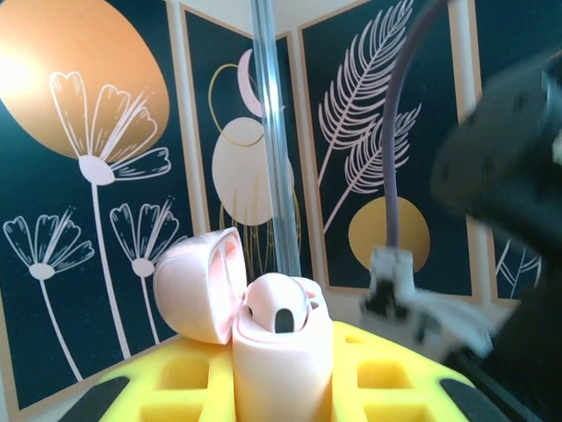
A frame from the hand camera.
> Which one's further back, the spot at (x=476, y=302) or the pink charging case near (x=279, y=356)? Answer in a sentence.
The spot at (x=476, y=302) is farther.
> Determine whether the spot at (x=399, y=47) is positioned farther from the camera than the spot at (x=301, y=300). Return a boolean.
true
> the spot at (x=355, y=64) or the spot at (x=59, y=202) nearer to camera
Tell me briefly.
The spot at (x=59, y=202), it seems.
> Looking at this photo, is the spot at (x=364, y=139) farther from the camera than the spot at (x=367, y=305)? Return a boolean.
true
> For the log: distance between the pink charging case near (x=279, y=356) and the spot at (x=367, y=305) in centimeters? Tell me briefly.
Around 16.3 cm.
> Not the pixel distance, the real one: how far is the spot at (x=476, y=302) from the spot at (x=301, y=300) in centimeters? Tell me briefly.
Approximately 70.7 cm.
